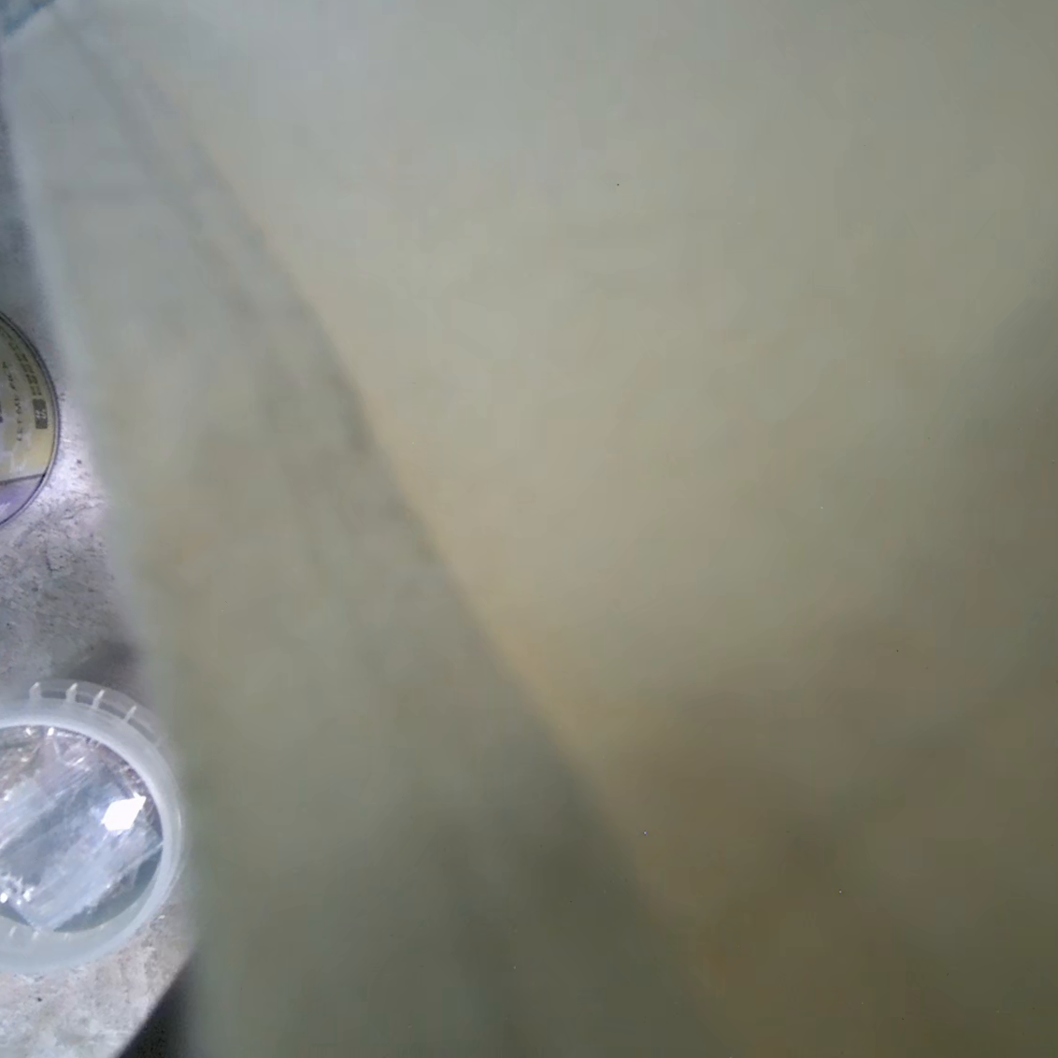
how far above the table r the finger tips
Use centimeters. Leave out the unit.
13.4
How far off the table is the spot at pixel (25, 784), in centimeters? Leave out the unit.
5.8
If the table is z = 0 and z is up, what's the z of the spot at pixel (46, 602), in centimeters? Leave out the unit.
0.0
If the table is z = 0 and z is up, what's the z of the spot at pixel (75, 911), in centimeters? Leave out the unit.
6.0
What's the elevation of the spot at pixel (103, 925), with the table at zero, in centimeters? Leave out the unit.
6.0
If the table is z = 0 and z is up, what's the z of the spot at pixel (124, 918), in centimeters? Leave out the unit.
6.0
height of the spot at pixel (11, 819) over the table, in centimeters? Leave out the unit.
5.8
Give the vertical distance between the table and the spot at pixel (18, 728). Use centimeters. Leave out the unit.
5.9
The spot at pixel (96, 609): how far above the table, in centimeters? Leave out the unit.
0.0
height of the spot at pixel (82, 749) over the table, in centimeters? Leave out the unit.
5.8
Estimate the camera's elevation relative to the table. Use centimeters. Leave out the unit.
21.9
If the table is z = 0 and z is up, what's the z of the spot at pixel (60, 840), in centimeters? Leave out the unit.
5.8
